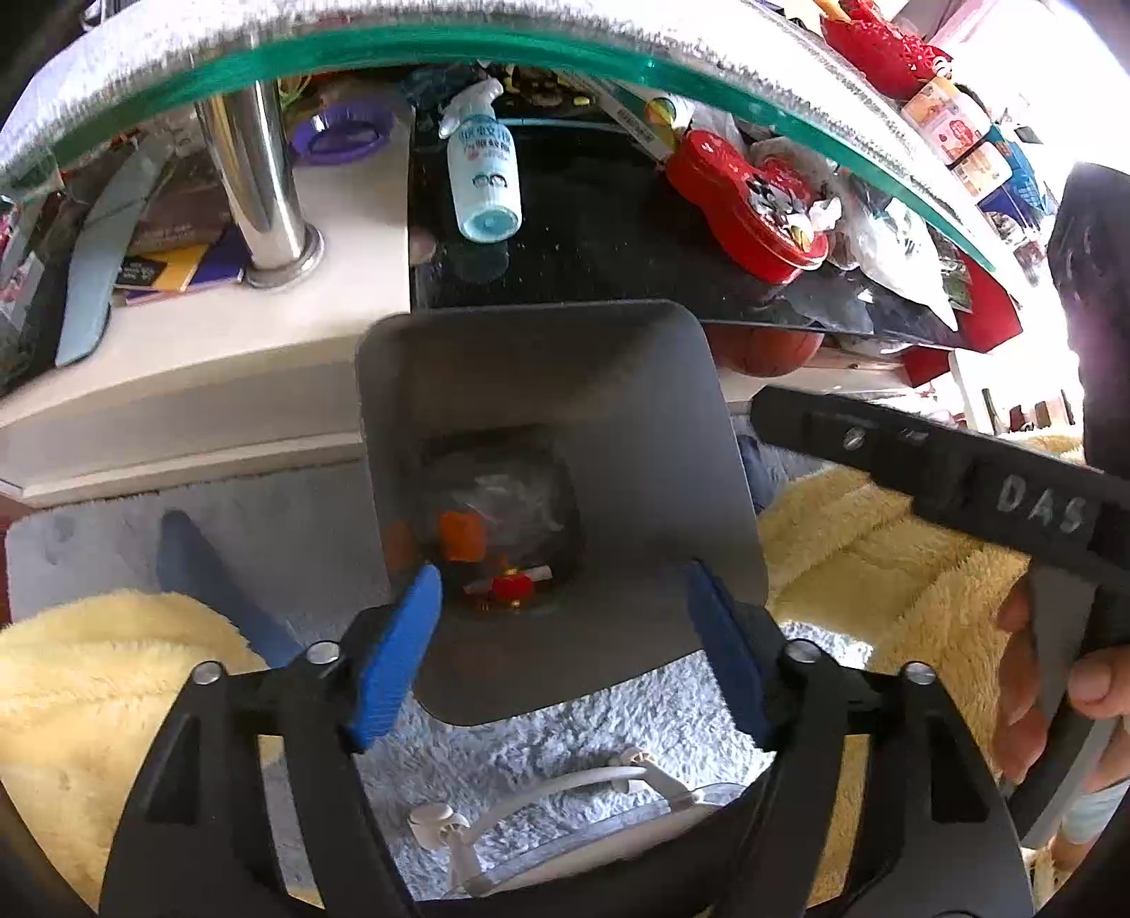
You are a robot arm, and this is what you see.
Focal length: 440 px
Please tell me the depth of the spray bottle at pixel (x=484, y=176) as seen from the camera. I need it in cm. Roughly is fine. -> 21 cm
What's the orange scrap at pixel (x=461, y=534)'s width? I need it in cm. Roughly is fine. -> 2 cm
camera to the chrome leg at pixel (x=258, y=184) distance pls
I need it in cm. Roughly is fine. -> 13 cm
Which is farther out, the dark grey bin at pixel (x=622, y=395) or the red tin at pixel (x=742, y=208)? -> The red tin
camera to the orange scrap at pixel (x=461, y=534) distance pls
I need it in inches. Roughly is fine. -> 7 in
